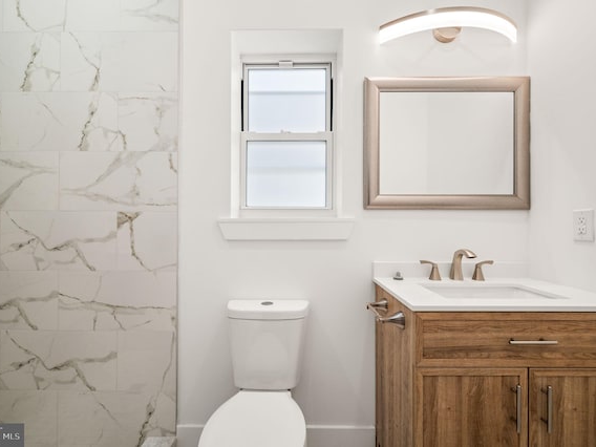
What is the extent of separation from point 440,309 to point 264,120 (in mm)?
1256

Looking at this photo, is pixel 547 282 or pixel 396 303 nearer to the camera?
pixel 396 303

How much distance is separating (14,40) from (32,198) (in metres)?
0.71

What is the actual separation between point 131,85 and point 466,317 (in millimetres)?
1606

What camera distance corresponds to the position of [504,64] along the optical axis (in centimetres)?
169

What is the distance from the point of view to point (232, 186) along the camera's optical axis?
171 centimetres

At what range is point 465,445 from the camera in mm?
1086

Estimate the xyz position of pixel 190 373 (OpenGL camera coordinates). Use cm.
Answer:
(-48, -67, -168)

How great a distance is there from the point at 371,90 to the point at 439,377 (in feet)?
3.82

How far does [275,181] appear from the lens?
1.88 meters

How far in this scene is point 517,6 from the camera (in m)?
1.69

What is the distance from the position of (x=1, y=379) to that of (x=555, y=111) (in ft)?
8.51

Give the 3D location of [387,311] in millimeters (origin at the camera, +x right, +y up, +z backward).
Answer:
(341, -334, -1452)

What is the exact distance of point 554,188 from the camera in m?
1.51

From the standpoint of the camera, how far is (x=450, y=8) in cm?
150

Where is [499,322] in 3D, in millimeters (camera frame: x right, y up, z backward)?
(578, -284, -1101)

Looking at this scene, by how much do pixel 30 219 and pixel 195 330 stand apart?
886 millimetres

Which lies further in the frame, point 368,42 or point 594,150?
point 368,42

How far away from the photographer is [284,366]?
151cm

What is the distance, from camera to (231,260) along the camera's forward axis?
1.68 meters

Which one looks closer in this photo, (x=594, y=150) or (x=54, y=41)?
(x=594, y=150)
